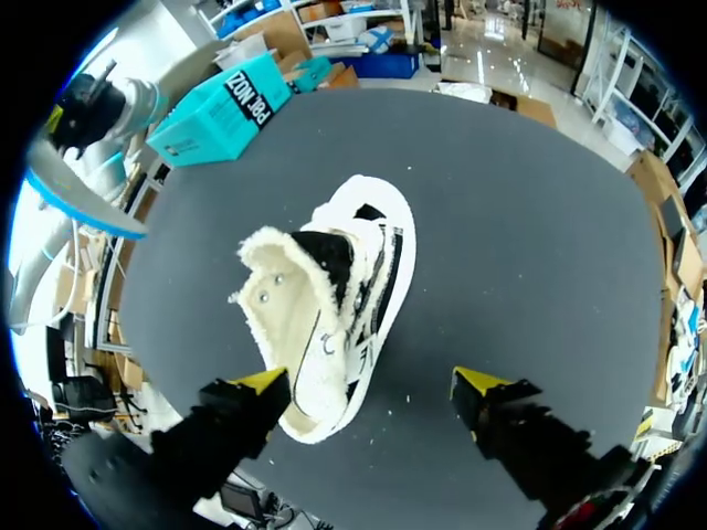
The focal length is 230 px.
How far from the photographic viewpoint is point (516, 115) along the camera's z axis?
26.9cm

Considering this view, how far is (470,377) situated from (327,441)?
19.3 cm

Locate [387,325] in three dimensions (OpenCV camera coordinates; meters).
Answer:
(0.017, 0.039, 0.209)

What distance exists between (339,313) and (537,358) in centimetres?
20.8

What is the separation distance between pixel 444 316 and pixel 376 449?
0.155m

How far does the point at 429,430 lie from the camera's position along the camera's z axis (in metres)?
0.188

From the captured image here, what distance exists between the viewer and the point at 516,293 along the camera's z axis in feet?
0.674

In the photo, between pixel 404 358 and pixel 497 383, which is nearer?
pixel 497 383

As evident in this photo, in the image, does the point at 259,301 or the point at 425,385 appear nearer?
the point at 259,301

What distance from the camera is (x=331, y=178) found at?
0.286 m

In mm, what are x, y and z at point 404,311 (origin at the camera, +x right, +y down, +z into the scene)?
(36, 29, 224)

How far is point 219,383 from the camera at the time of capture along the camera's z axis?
6.5cm

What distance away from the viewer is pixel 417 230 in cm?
24.3

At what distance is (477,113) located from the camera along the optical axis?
281 millimetres

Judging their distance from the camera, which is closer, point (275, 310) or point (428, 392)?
point (275, 310)

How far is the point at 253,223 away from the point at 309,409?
252 mm

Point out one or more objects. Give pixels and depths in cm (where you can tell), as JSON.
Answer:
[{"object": "teal shoebox", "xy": [227, 108], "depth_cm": 26.7}, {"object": "dark table", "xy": [530, 221], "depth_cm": 22.0}, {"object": "blue insole", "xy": [83, 198]}, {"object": "white shoe", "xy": [333, 299], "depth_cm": 11.8}]

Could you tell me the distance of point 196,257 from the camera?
308 mm
